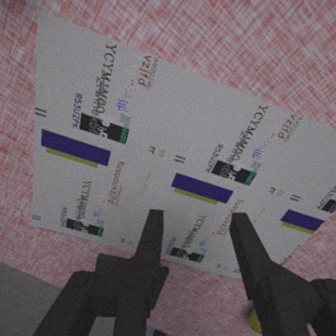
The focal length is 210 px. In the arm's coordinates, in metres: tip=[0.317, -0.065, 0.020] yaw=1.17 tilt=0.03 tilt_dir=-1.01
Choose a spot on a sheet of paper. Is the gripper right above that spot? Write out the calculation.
Sheet of paper: pixel (176, 154)
Spot straight below the gripper: (191, 139)
Gap right in the picture ≈ -0.013 m
Gap up in the picture ≈ -0.015 m
Picture right, in the arm's axes = (cos(yaw), sin(yaw)) = (cos(1.17), sin(1.17)) = (0.390, 0.921)
Picture up, in the arm's axes = (-sin(yaw), cos(yaw)) = (-0.921, 0.390)
Move = gap right * picture right + gap up * picture up = -0.013 * (0.390, 0.921) + (-0.015) * (-0.921, 0.390) = (0.009, -0.018) m
Goal = tip + move = (0.317, -0.065) + (0.009, -0.018) = (0.326, -0.083) m
Distance to move = sqrt(0.009^2 + (-0.018)^2) = 0.02012 m
Lined up (within 0.02 m)? 0.02012 >= 0.02, so no
